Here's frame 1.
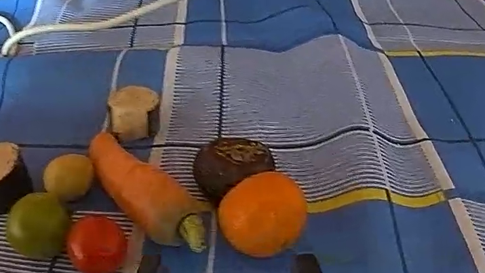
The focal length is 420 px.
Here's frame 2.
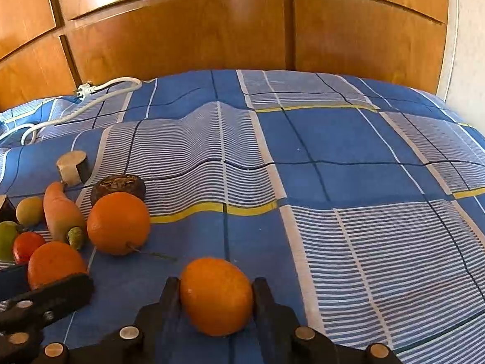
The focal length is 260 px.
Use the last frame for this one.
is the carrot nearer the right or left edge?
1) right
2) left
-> 2) left
